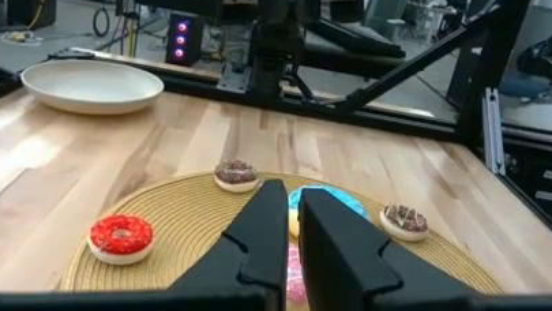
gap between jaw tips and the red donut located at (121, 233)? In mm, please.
Measured at the fingertips, my distance to the red donut located at (121, 233) is 236 millimeters.
